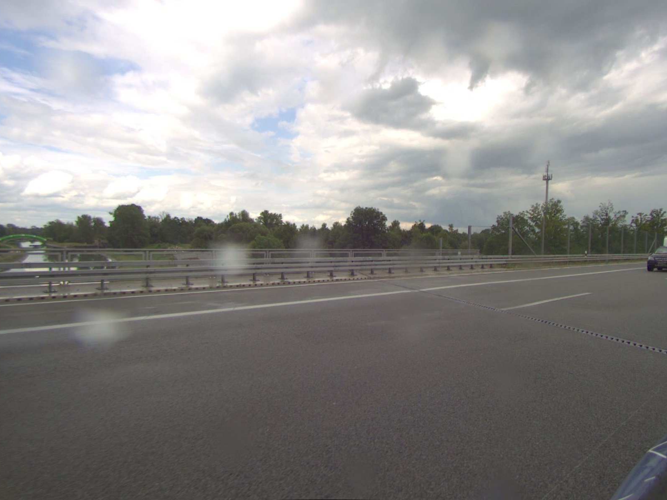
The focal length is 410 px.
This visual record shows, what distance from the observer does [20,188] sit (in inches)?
184

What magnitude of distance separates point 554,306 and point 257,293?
799cm

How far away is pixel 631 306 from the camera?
33.4 ft

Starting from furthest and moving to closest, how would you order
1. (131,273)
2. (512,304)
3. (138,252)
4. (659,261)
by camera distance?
(659,261) → (138,252) → (131,273) → (512,304)

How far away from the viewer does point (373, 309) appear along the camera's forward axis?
9.37 m

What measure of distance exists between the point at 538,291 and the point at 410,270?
29.7ft

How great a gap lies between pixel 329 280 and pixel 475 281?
5759mm

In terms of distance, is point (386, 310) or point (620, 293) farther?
point (620, 293)

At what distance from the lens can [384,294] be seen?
12222 millimetres

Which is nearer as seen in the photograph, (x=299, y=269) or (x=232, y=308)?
(x=232, y=308)

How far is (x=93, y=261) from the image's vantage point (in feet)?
40.7

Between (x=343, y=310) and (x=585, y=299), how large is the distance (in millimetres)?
7228

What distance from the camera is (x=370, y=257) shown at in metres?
20.3

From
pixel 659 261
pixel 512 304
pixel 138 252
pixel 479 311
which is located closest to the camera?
pixel 479 311

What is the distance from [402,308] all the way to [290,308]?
2.56 m

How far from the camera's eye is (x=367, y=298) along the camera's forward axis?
11.0 m

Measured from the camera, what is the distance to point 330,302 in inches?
407

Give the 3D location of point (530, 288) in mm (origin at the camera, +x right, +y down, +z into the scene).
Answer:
(6680, 1273, 14150)

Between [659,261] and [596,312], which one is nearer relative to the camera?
[596,312]

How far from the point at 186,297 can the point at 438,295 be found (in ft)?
23.5

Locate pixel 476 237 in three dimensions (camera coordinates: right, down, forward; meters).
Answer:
(10.88, -0.89, 31.52)

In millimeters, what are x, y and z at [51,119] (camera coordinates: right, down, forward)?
(-3336, -1487, 4849)

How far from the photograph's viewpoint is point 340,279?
17.1 meters
